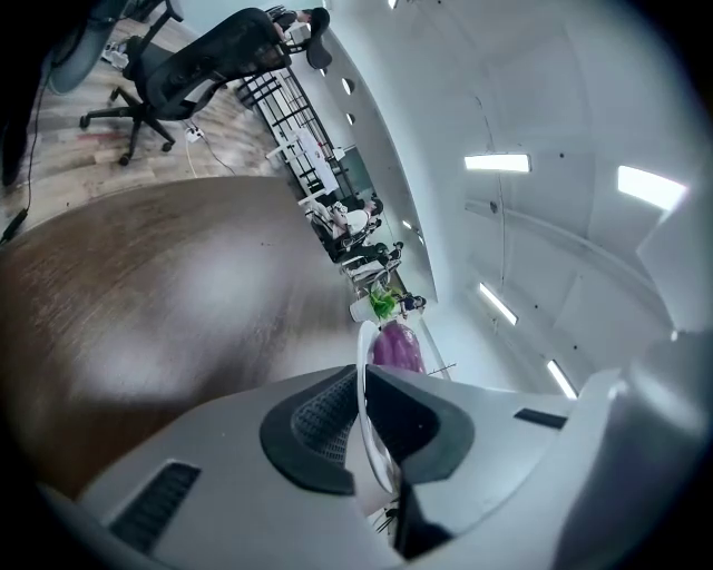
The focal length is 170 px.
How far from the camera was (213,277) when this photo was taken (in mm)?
175

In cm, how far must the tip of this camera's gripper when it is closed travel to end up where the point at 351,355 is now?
44.4

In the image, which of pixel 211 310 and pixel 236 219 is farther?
pixel 236 219

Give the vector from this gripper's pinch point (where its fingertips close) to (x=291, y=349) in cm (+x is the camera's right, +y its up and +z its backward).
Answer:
(-12.5, -6.0, -15.9)

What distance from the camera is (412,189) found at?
11.046 ft

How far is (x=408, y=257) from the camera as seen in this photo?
197.56 inches

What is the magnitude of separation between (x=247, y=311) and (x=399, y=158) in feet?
13.025

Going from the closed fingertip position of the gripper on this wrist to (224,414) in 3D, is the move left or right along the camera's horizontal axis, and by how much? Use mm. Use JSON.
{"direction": "left", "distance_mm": 61}

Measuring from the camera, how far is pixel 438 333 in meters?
4.376

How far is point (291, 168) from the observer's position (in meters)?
2.910

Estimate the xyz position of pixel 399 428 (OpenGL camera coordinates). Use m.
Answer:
(0.020, -0.074, -0.069)

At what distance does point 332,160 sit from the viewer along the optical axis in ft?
9.307

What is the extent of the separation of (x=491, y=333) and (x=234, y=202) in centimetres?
515.4

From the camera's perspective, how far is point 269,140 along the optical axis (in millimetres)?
2304

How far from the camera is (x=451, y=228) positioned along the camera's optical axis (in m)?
3.823

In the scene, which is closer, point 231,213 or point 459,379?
point 231,213

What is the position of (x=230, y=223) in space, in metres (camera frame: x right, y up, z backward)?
(-0.215, 0.101, -0.232)

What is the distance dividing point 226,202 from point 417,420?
1.217 ft

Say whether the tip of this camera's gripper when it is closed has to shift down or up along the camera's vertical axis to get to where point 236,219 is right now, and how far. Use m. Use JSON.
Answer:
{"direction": "up", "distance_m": 0.167}

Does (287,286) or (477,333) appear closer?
(287,286)

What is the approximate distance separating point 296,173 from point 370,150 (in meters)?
2.056

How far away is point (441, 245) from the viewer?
4091 mm

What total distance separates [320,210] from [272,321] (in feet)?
6.525

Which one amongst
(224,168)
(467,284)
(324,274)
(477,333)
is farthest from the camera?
(467,284)

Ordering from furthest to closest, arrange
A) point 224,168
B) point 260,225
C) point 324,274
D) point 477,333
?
1. point 477,333
2. point 224,168
3. point 324,274
4. point 260,225

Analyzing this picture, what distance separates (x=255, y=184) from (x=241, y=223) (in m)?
0.168

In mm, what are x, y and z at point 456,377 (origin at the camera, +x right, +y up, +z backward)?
(2285, -2235, -3355)
